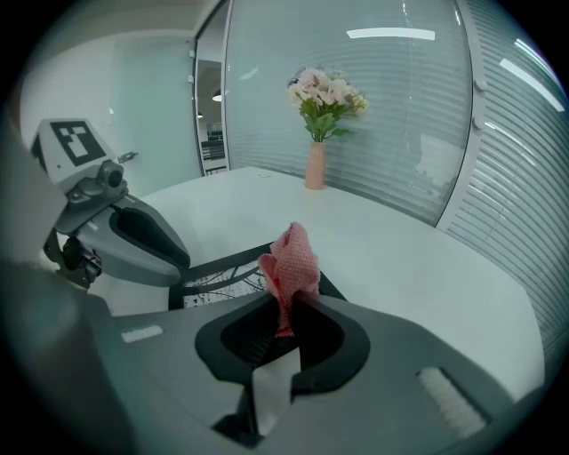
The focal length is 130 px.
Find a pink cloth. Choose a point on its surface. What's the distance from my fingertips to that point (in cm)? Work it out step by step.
Where the fingertips would meet: at (277, 288), depth ≈ 10.7 cm
Pink cloth: at (291, 269), depth ≈ 9.9 cm
Forward = object depth − fingertip depth = 9.9 − 10.7 = -0.8 cm
Right of the fingertips ≈ 1.1 cm
Down from the fingertips ≈ -1.9 cm
Straight-line distance = √(forward² + right² + down²) = √((-0.8)² + 1.1² + (-1.9)²) = 2.3 cm
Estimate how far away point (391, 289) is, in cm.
12.2
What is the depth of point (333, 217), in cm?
24.7
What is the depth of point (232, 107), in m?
0.581
